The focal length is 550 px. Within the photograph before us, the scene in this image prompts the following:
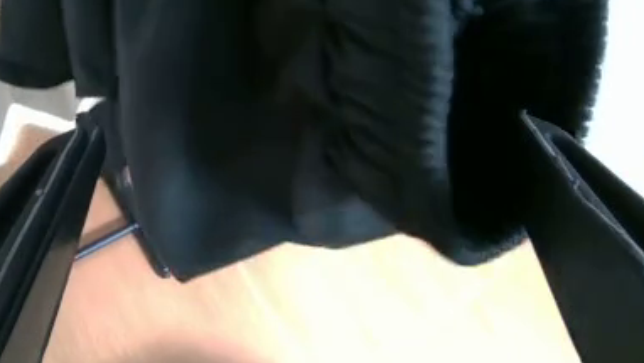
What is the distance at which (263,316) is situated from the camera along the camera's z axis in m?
1.154

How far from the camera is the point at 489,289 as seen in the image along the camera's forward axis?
4.417 ft

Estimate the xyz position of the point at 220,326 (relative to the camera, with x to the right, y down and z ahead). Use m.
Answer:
(-0.210, 0.293, 1.118)

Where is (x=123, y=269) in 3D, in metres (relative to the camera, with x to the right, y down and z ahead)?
(-0.406, 0.178, 1.100)

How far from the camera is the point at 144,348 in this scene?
3.465 feet

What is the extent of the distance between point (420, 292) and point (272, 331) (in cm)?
35.4

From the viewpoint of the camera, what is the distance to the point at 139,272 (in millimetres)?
1108

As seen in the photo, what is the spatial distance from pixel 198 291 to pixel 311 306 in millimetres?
242

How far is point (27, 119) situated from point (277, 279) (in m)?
0.647

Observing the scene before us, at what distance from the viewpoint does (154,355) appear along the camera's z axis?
1.058m

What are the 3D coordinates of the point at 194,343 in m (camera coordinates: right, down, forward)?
(-0.256, 0.321, 1.091)

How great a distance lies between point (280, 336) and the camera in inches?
45.24

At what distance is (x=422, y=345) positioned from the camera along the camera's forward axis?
1.238m

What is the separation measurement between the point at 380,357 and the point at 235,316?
318mm

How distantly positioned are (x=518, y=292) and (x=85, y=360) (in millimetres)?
969

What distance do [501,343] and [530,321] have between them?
0.321 ft

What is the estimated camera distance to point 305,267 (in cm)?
122.4

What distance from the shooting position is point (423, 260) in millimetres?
1315
